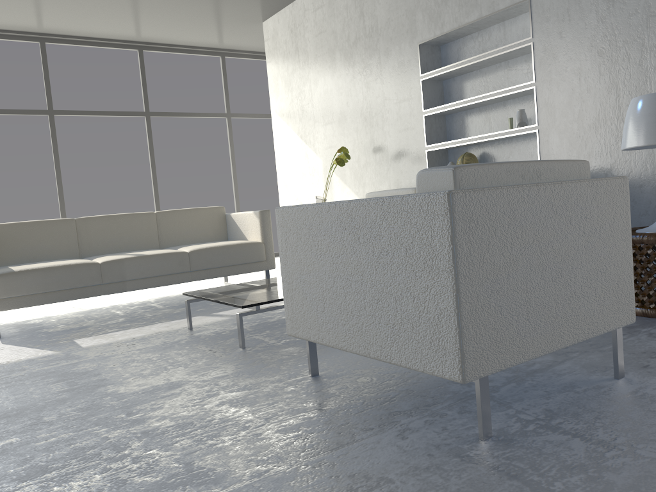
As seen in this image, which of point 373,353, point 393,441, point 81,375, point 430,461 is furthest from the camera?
point 81,375

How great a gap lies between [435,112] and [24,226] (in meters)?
2.90

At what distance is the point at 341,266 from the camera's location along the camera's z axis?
5.30 ft

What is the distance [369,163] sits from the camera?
464cm

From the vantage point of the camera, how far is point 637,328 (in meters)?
2.22

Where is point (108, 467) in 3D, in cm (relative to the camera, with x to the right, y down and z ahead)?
(-53, 54, 138)

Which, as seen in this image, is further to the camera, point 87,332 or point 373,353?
point 87,332

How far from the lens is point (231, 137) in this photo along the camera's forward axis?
6.73 meters

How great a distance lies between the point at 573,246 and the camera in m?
1.51

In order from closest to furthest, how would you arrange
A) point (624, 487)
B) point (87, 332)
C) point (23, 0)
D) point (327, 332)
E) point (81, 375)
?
1. point (624, 487)
2. point (327, 332)
3. point (81, 375)
4. point (87, 332)
5. point (23, 0)

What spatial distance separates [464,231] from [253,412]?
0.84 m

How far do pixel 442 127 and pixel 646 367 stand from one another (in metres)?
2.73

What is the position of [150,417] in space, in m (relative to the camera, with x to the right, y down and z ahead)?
(-0.53, 0.51, 1.70)

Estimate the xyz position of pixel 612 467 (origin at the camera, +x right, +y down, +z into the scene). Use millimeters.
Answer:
(582, 453, 1164)

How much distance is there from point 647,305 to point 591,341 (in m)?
0.47

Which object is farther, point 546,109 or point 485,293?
point 546,109

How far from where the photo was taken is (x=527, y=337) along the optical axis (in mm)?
1399

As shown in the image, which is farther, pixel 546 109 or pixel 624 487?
pixel 546 109

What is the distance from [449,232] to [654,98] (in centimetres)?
162

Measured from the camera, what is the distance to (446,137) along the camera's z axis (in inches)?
165

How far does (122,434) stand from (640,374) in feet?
4.99

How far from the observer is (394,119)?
434cm

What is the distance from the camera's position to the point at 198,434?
1.53m
